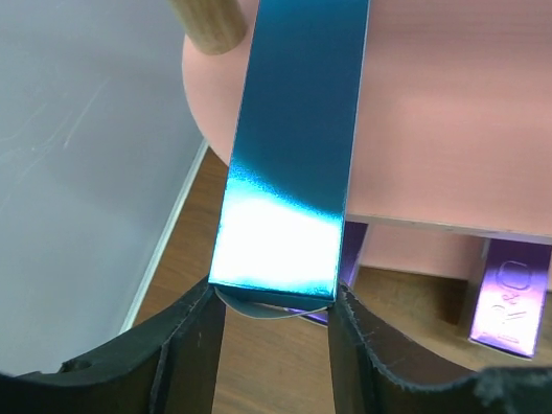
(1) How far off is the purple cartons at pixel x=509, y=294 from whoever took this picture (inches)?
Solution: about 10.1 in
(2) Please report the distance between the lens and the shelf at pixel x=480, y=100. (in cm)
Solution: about 17.4 cm
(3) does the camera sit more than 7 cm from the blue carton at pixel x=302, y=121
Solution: yes
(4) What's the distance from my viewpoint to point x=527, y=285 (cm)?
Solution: about 25.5 cm
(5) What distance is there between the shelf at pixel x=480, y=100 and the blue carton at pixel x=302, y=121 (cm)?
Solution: about 9.2 cm
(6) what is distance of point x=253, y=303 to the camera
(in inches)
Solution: about 5.2 in
